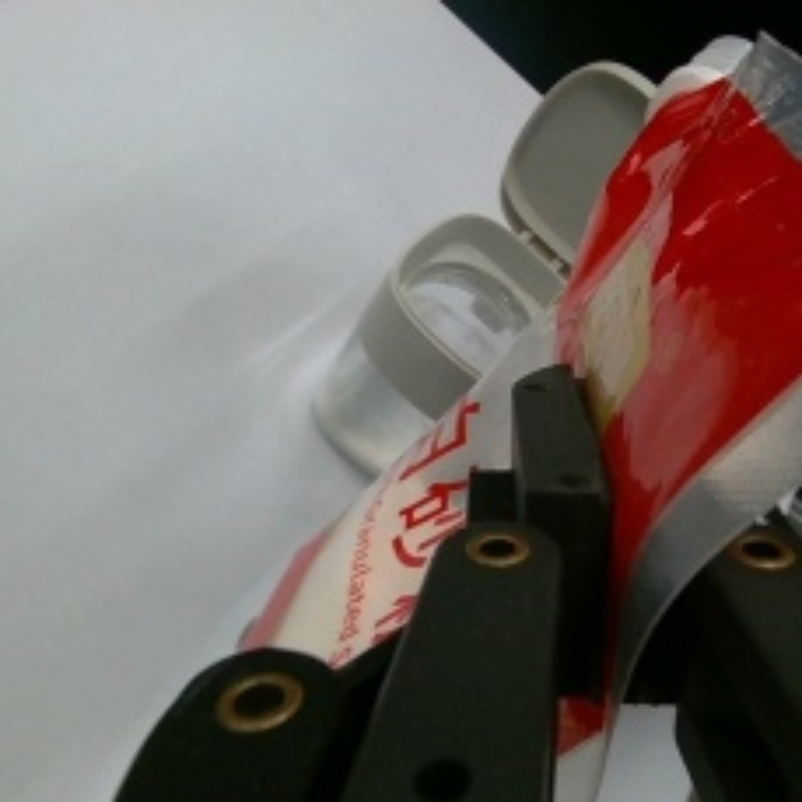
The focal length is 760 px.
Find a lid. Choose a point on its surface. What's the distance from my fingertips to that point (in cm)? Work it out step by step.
Where the fingertips would meet: pixel (572, 434), depth ~ 11.2 cm
Lid: pixel (583, 124), depth ~ 29.1 cm
Forward = object depth - fingertip depth = 29.1 - 11.2 = 17.9 cm
Right of the fingertips ~ 2.0 cm
Down from the fingertips ~ -11.5 cm
Distance = sqrt(forward**2 + right**2 + down**2) = sqrt(17.9**2 + 2.0**2 + (-11.5)**2) = 21.4 cm
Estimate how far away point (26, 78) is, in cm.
35.8
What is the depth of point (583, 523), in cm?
8.4
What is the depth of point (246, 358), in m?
0.348
